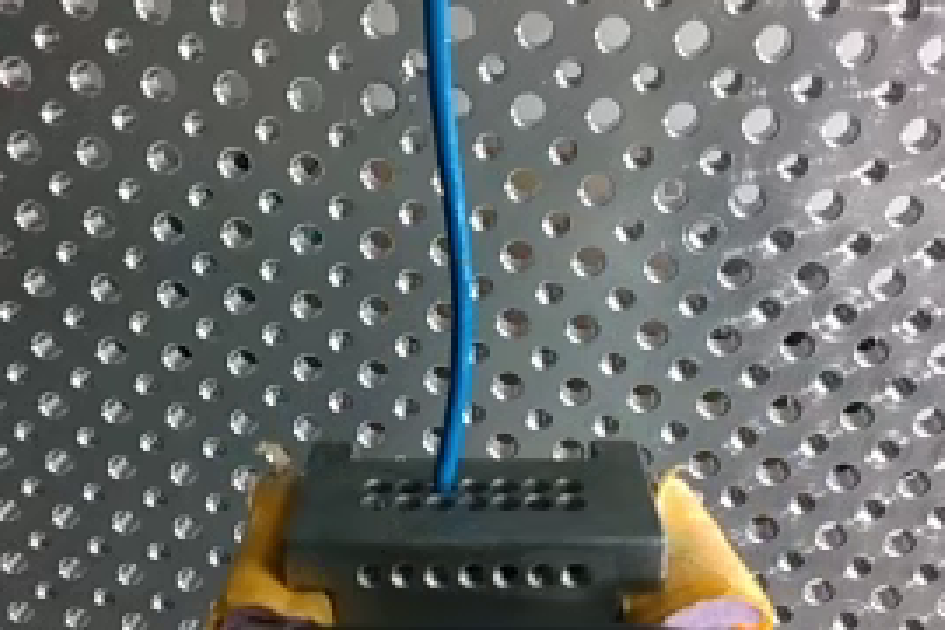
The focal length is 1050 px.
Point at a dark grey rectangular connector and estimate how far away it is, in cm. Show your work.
Position in the image: (519, 551)
Endpoints: (288, 533), (659, 533)
Span in the image = 659 - 288 = 371 px
True span ≈ 4.1 cm
Distance = focal length × true span / span in the image = 1050 × 4.1 / 371 = 11.6 cm
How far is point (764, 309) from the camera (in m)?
0.294
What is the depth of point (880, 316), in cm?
29.1
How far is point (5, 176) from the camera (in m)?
0.301
